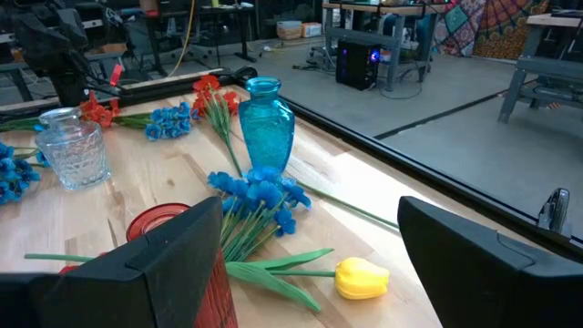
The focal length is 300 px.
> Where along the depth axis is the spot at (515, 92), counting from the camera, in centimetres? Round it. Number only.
245
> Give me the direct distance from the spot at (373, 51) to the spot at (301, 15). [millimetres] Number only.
2834
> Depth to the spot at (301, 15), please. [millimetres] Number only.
5470
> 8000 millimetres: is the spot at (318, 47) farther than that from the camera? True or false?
false
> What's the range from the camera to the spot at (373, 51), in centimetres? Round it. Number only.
317
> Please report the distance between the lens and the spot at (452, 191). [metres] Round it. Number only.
0.36
